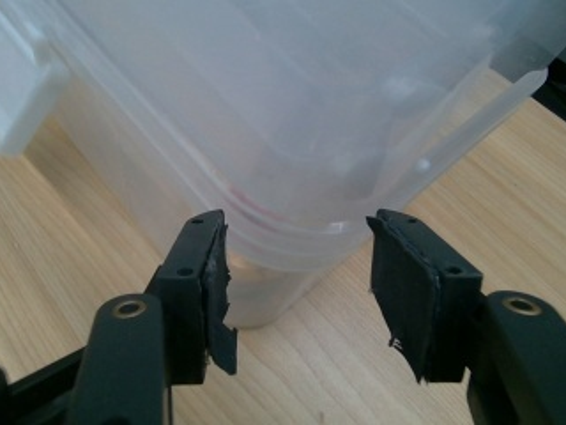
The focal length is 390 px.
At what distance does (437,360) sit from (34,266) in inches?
7.49

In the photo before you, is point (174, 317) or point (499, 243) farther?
point (499, 243)

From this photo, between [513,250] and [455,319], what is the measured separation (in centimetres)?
24.4

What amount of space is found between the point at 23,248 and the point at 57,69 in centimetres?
9.7

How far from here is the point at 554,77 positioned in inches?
68.86

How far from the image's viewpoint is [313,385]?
193 millimetres

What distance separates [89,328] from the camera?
17.9 centimetres

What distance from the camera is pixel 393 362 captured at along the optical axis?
0.210m

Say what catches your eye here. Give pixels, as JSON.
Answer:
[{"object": "box", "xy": [292, 98]}]

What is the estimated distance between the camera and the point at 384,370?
0.206 meters

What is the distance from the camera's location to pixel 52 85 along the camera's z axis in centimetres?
14.7

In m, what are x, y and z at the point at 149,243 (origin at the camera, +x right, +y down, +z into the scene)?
(-0.073, 0.017, 0.208)

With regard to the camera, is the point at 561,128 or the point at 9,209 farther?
the point at 561,128

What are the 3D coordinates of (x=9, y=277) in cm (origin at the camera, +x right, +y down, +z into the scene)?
(-13.3, 3.1, 18.1)

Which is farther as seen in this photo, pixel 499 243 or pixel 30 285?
pixel 499 243

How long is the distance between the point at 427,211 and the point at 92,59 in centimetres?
22.8

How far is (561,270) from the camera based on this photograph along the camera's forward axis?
279mm

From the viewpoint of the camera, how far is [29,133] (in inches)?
6.14
